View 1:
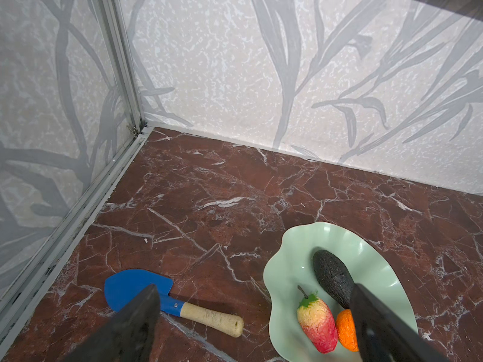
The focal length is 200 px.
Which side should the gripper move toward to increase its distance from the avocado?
Left
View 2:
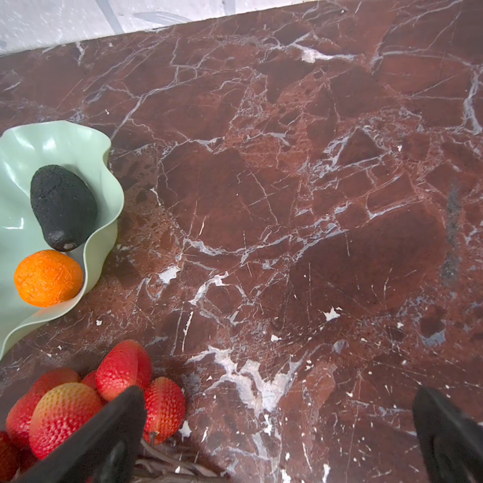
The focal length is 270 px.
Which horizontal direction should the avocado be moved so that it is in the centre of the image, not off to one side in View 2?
Right
